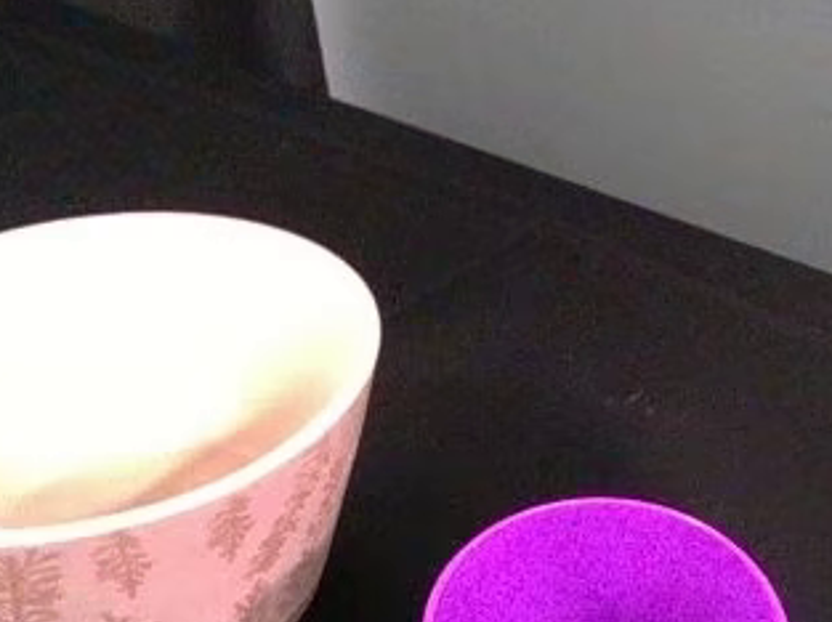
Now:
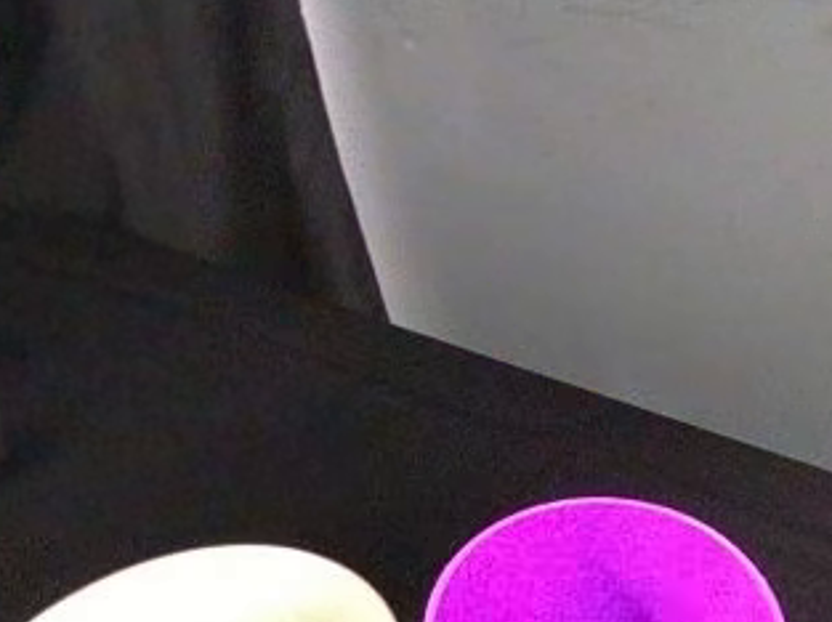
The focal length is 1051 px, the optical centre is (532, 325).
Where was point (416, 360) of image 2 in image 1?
[375, 139]
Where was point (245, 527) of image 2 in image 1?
hidden
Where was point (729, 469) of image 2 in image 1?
[722, 257]
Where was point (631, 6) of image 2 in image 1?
out of view
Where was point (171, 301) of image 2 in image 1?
[111, 64]
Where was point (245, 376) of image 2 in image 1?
[190, 135]
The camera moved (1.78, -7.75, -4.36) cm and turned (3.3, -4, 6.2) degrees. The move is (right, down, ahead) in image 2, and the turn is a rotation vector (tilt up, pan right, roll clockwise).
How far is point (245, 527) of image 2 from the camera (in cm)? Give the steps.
Same point in image 1: hidden, so can't triangulate
Depth ≈ 47.9 cm
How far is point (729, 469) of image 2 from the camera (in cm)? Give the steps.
Same point in image 1: (722, 257)
Lens distortion: small
Without the rotation = (722, 257) rotated by (-3.3, 4, -6.2) degrees = (793, 293)
Disparity in y = 293 - 469 = -176 px
Pixels from centre = 293 - 325 = -32 px
Depth = (focal length * move down - pixels from centre * move ahead) / disparity = (1051 * (-7.75) - (-32) * (-4.36)) / (-176) = (-8145.25 - 139.52) / (-176) = -8284.77 / (-176) = 47.1 cm
